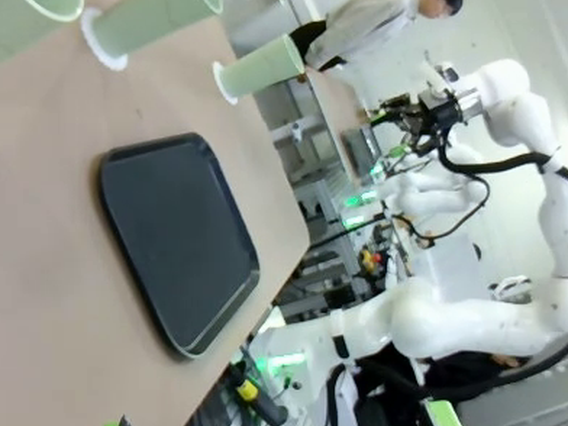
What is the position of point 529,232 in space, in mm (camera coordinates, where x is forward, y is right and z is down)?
(4998, 2500, 176)

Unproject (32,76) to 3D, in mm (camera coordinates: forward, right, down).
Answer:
(500, -261, -147)

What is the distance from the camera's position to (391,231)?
9.600ft

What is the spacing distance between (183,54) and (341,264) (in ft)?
6.015

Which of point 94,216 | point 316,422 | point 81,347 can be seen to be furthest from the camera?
point 316,422

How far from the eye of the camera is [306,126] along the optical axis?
8.245 feet

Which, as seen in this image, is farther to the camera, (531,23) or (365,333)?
(531,23)

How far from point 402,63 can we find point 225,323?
16.338ft

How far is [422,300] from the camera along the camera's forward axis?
102.6cm

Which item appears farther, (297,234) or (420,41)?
(420,41)

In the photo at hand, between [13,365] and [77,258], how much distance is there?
0.468ft

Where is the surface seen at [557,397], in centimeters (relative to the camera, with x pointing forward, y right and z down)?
(371.8, 223.7, 145.6)

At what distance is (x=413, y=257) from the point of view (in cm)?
280.7

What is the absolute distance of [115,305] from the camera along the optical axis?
511 mm

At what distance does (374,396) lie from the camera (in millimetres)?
2908

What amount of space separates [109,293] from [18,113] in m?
0.202

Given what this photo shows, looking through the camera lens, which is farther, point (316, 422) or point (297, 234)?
point (316, 422)

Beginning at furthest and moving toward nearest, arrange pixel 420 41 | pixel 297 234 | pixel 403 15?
pixel 420 41
pixel 403 15
pixel 297 234

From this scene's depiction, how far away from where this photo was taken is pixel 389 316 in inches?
42.78

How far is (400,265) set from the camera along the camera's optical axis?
2.852 meters

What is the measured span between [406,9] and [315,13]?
1403 mm

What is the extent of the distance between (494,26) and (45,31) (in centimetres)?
542.5

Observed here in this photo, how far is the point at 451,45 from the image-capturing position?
5037mm
